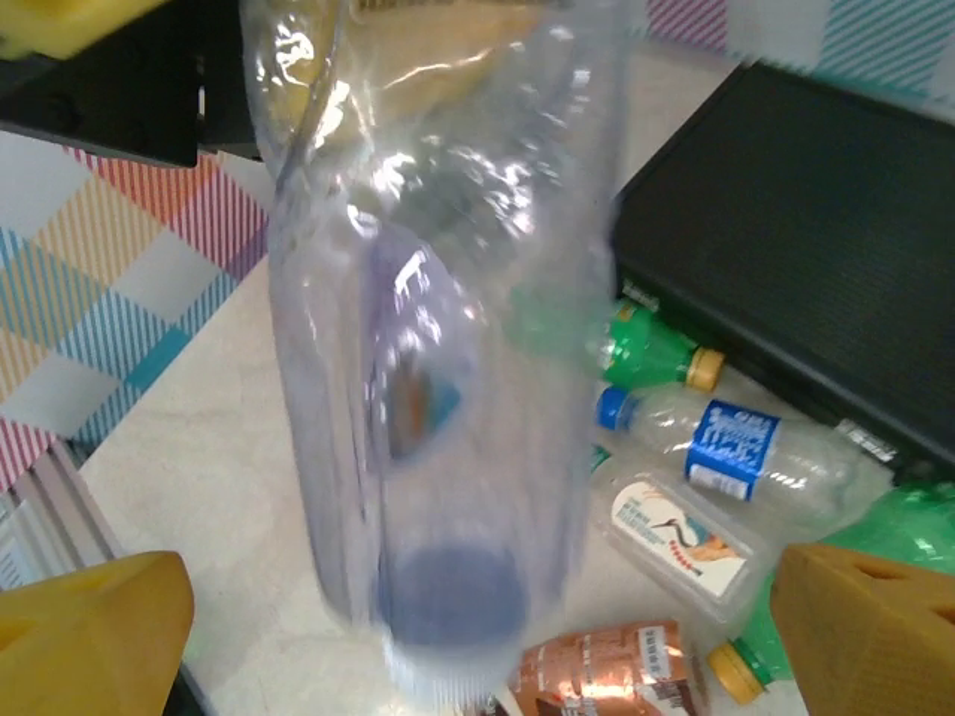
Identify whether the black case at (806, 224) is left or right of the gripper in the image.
From what I can see, right.

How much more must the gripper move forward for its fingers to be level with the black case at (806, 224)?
About 31.7 centimeters along the axis.

